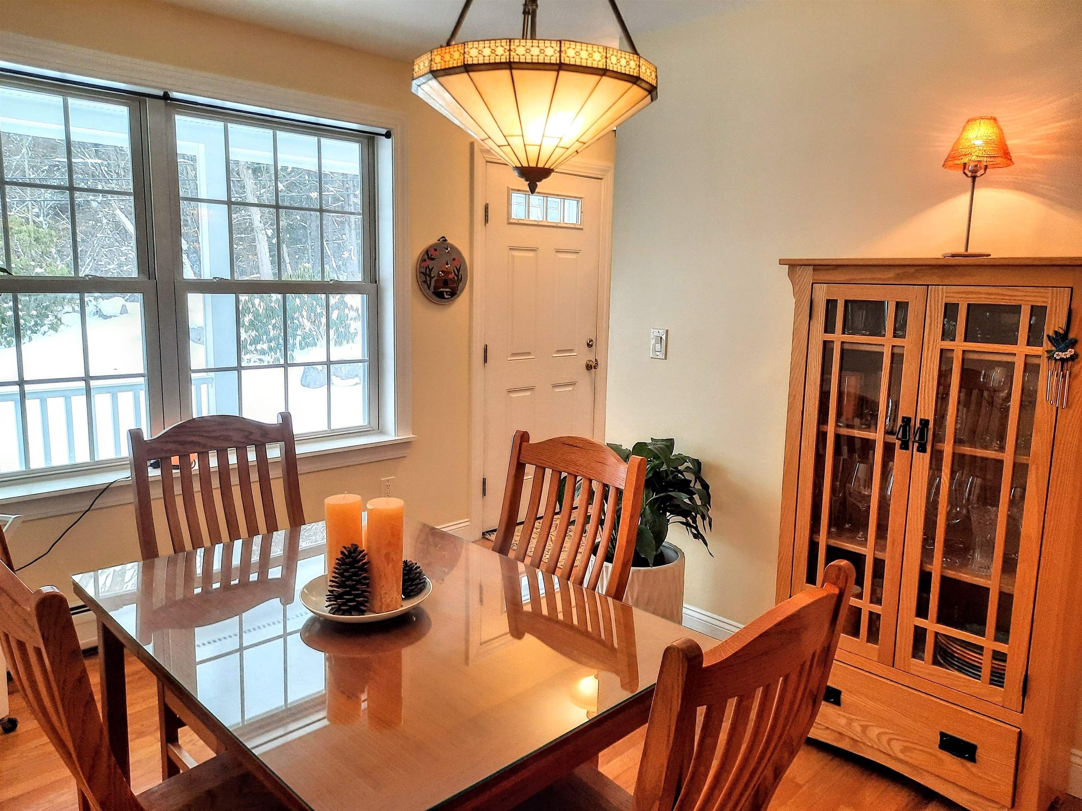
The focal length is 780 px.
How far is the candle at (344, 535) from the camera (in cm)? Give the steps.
Edge pixels: (329, 496), (331, 575)
True size ≈ 16.5 cm
Size in pixels = √((331 - 329)² + (575 - 496)²) = 79 px
Distance = focal length · true size / size in pixels = 780 · 16.5 / 79 = 162.9 cm
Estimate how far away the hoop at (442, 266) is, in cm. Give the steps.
Edge pixels: (442, 236), (442, 303)
True size ≈ 34.1 cm
Size in pixels = 303 - 236 = 67 px
Distance = focal length · true size / size in pixels = 780 · 34.1 / 67 = 397.0 cm
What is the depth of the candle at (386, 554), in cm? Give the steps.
Edge pixels: (384, 497), (382, 613)
True size ≈ 23.9 cm
Size in pixels = √((384 - 382)² + (613 - 497)²) = 116 px
Distance = focal length · true size / size in pixels = 780 · 23.9 / 116 = 160.7 cm
